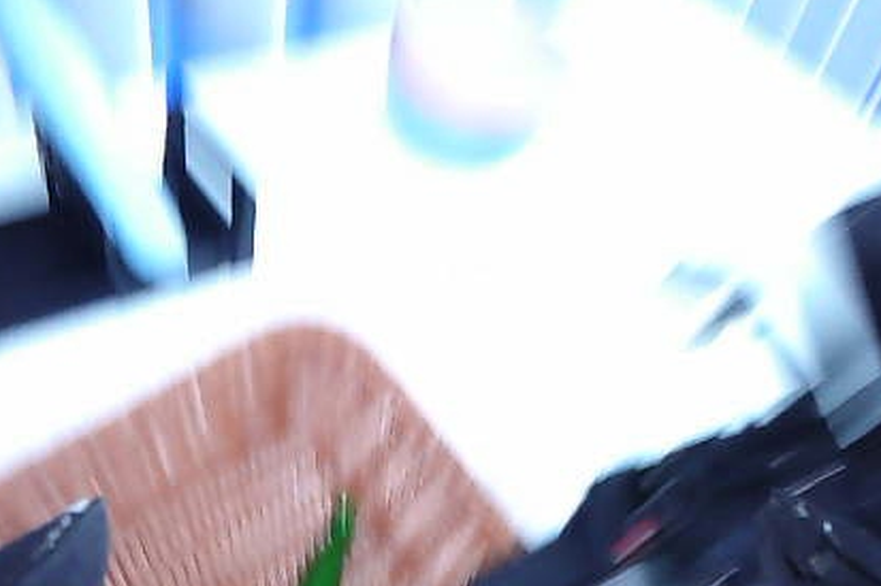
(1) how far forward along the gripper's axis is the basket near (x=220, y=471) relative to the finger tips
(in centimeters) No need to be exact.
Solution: 30cm.
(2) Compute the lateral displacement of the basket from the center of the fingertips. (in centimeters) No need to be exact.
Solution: 11cm to the left.
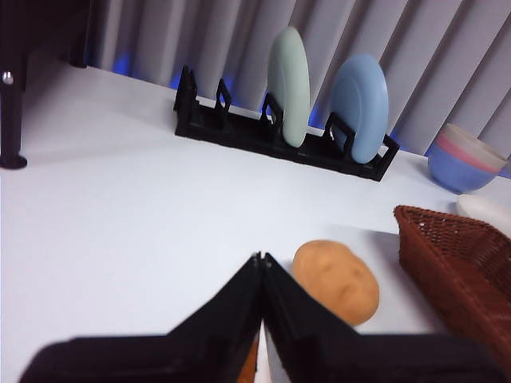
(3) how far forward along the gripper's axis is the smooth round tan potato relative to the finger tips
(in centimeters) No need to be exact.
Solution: 16cm.
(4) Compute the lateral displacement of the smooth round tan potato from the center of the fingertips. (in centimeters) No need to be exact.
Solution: 6cm to the right.
